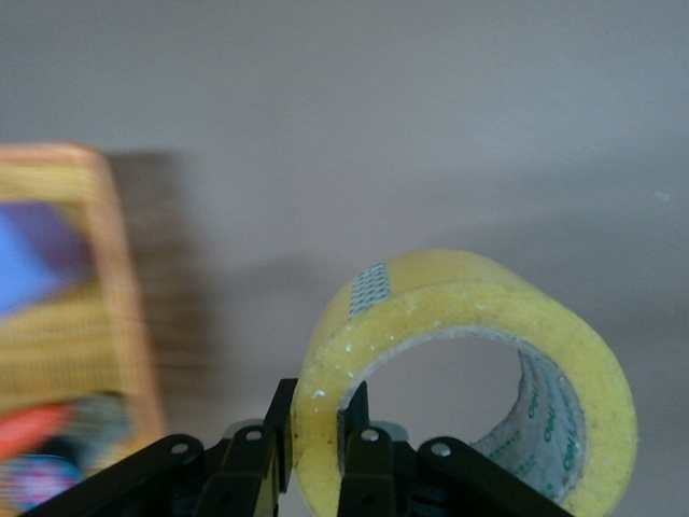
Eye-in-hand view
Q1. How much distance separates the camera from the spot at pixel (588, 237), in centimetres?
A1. about 34.4 centimeters

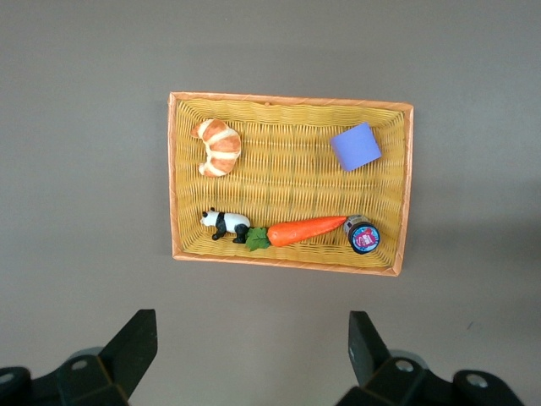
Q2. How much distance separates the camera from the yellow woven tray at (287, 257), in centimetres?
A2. about 57.7 centimeters

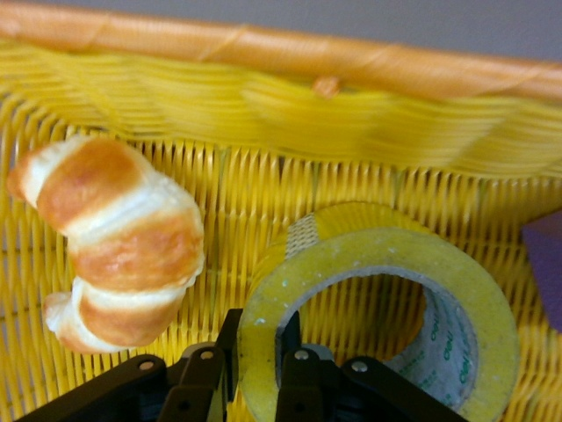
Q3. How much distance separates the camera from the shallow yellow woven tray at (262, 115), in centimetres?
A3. about 13.5 centimeters

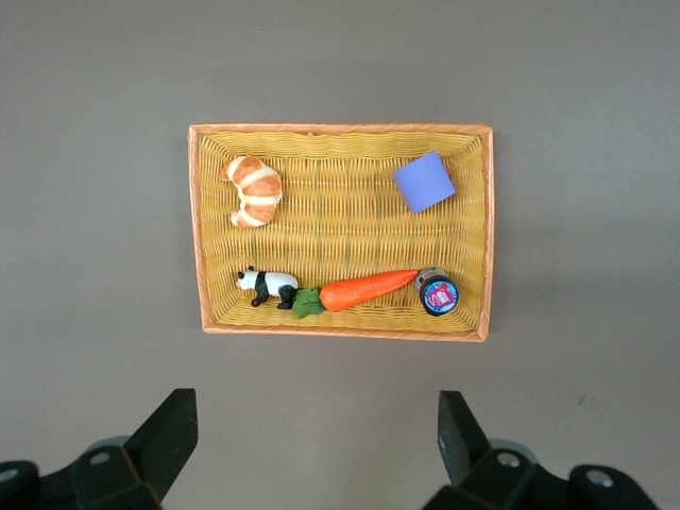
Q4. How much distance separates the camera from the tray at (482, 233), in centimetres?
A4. about 53.7 centimeters

